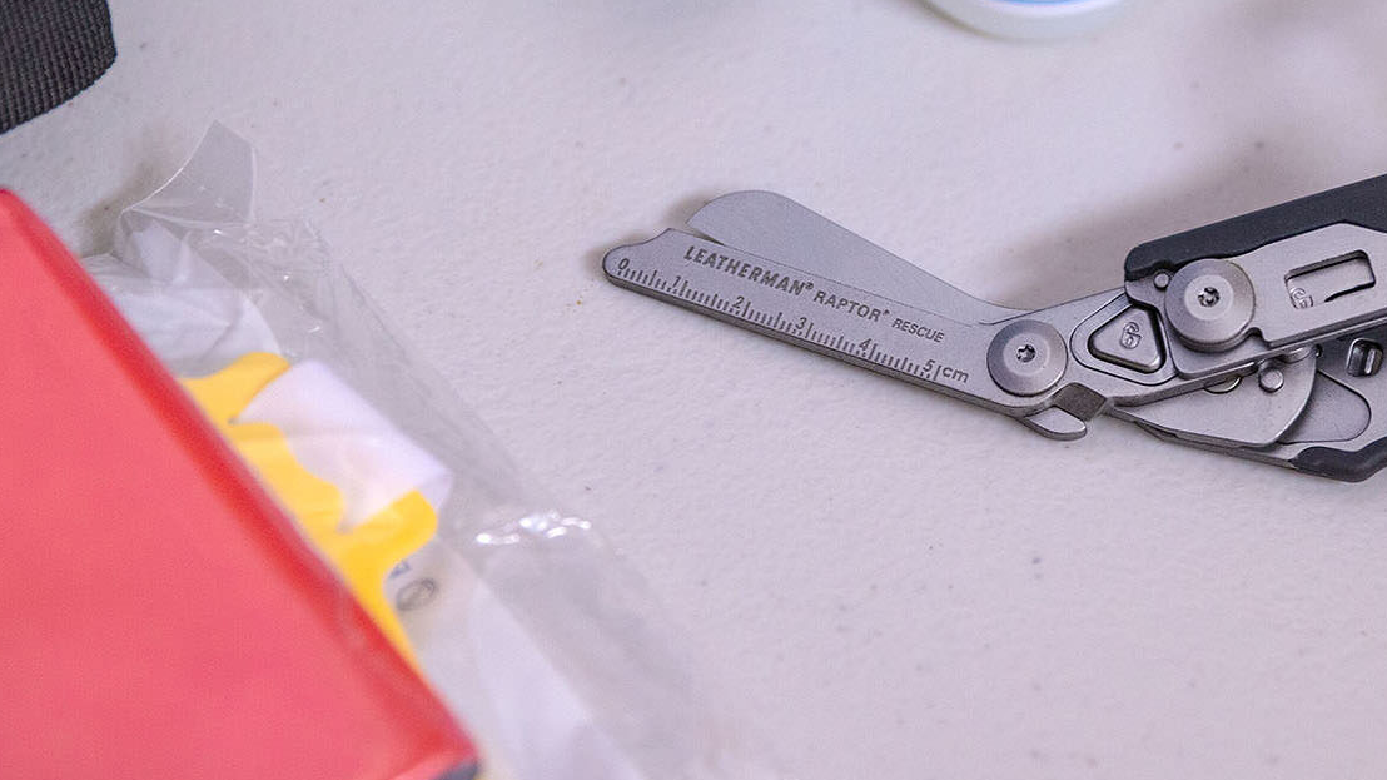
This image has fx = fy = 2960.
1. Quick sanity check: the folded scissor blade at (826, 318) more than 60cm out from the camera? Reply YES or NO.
NO
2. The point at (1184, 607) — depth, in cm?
About 34.0cm.
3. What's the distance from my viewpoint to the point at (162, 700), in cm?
It's roughly 29.1cm from the lens.
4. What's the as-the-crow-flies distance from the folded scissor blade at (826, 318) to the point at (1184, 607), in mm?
Best guess: 55mm.
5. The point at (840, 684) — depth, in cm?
33.3cm.
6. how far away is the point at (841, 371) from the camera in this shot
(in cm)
35.6cm.
